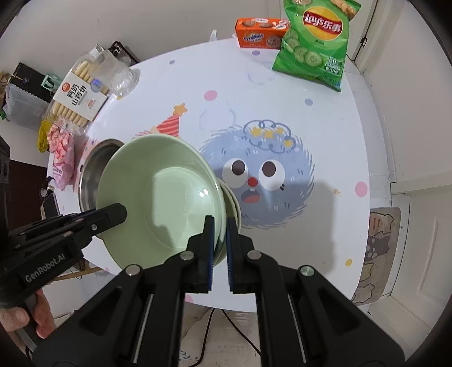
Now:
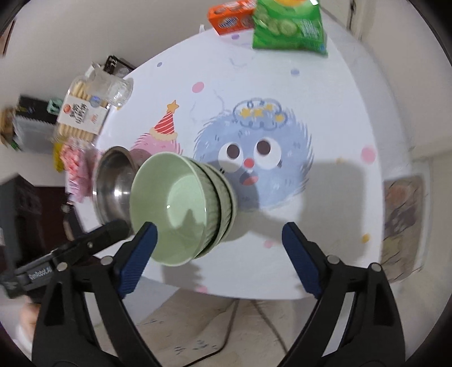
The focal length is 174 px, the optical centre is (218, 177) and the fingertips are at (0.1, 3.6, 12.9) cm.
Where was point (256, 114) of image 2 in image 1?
[266, 135]
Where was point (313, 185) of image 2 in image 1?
[309, 210]
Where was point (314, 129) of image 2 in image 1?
[318, 160]
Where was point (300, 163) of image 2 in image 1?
[300, 189]
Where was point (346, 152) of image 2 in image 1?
[343, 184]
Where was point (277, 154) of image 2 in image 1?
[281, 178]
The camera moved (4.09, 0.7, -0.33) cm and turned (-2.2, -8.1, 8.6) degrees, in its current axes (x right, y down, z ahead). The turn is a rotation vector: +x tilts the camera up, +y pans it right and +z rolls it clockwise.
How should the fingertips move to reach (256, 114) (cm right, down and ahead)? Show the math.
Match in image 1: (266, 135)
Lens distortion: small
Without the rotation = (266, 135) rotated by (2.2, 8.1, -8.6) degrees = (286, 117)
Disparity in x = 286 - 256 = 30 px
Pixels from centre = 286 - 218 = 68 px
Depth = (focal length * move right - pixels from centre * move ahead) / disparity = (174 * 4.09 - 68 * (-0.33)) / 30 = (711.66 - (-22.44)) / 30 = 734.1 / 30 = 24.5 cm
Right of the camera ~ 5.6 cm
Down from the camera ~ -9.5 cm
Offset = (right, down, depth) - fingertips = (5.6, -9.5, 24.5) - (0.1, 3.6, 12.9) = (5.5, -13.1, 11.6) cm
Between the fingers? no
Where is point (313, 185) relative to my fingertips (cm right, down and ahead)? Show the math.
Match in image 1: (309, 210)
Lens distortion: too large to triangulate
Estimated depth ~ 20.7 cm
Right of the camera ~ 12.6 cm
Down from the camera ~ 1.0 cm
Offset = (right, down, depth) - fingertips = (12.6, 1.0, 20.7) - (0.1, 3.6, 12.9) = (12.5, -2.6, 7.8) cm
Between the fingers? no
